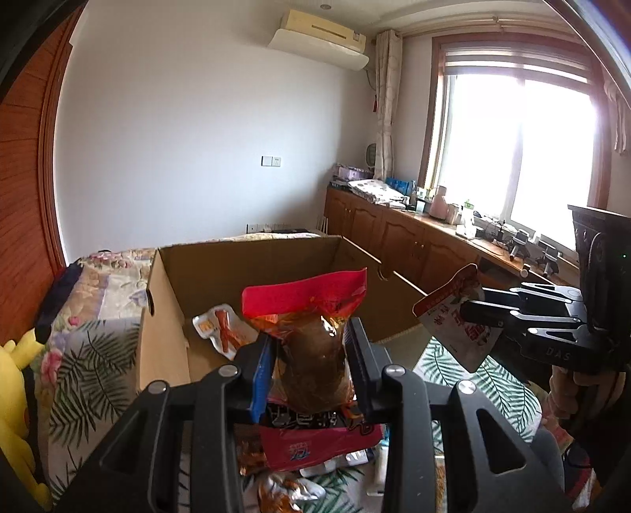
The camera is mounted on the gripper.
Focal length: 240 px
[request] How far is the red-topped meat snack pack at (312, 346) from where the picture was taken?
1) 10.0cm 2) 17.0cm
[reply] 1)
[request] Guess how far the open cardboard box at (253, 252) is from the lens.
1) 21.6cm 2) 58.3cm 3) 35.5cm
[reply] 3)
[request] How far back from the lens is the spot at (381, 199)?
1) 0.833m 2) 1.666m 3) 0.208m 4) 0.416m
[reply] 2)
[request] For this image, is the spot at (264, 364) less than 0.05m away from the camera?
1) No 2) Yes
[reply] 1)
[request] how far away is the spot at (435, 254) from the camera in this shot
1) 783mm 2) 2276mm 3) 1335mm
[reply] 3)
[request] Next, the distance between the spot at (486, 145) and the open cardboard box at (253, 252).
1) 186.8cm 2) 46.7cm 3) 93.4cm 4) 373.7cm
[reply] 1)
